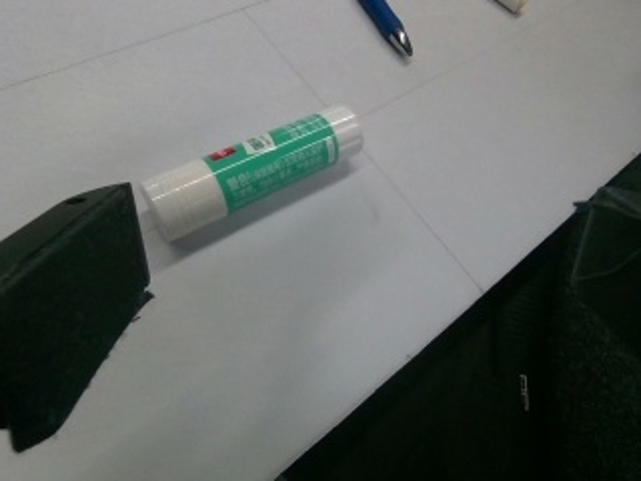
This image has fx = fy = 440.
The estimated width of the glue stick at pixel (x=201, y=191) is 23 mm.
